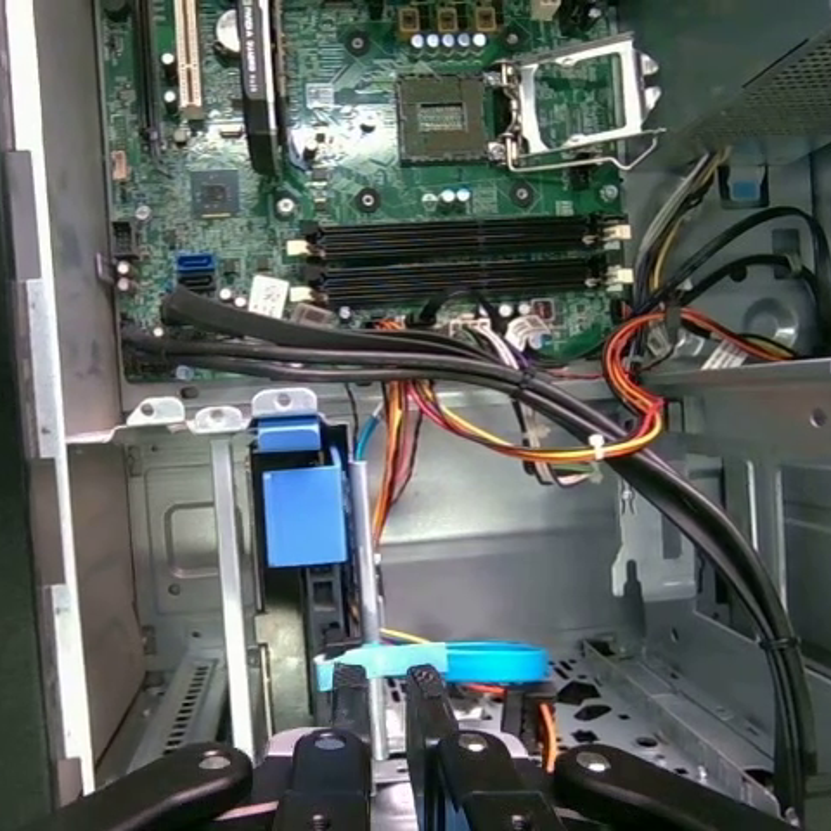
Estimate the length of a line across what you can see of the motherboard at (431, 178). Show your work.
Physical span: about 24.2 cm
Edge pixels: (108, 178), (617, 178)
Span in pixels = 617 - 108 = 509 px
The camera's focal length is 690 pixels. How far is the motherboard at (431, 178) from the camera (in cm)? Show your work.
Depth = focal length * physical span / span in pixels = 690 * 24.2 / 509 = 32.8 cm
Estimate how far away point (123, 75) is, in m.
0.316
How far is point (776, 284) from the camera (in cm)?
35.0
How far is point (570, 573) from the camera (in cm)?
35.4
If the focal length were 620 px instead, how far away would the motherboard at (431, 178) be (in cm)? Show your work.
Depth = focal length * physical span / span in pixels = 620 * 24.2 / 509 = 29.5 cm
